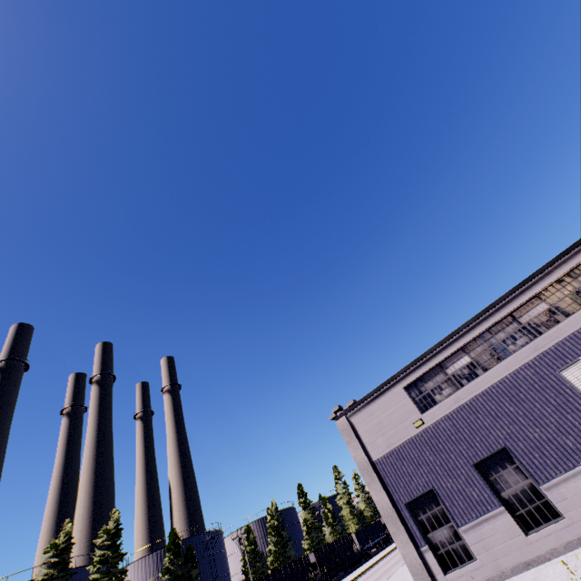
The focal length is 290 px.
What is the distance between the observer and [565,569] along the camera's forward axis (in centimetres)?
880

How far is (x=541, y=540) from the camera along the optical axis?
1025 centimetres

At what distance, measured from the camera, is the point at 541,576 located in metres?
9.24

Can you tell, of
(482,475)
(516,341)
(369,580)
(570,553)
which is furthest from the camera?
(369,580)

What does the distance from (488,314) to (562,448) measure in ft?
18.4

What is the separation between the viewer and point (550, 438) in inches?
434

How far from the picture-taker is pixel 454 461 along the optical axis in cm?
1252

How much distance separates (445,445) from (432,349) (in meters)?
4.28

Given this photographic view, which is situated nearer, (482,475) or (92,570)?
(482,475)

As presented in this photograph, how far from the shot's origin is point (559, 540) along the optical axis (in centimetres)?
1001

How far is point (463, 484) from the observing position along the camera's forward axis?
39.6 feet

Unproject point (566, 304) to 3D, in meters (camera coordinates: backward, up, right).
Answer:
(-12.27, -0.59, 11.67)

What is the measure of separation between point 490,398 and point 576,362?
332cm

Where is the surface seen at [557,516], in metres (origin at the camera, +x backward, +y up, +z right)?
(-10.33, -8.02, 9.51)

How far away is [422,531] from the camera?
40.8 feet

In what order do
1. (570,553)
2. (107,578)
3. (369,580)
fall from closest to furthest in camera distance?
(570,553)
(369,580)
(107,578)

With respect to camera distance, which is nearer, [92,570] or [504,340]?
[504,340]

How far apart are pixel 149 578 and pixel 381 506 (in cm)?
5037

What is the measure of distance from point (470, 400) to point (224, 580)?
57.2 metres

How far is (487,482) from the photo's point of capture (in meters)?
11.7

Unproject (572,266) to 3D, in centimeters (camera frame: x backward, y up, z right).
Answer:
(-1250, 104, 1213)

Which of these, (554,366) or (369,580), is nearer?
(554,366)

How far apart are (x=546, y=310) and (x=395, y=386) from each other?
7.40 m
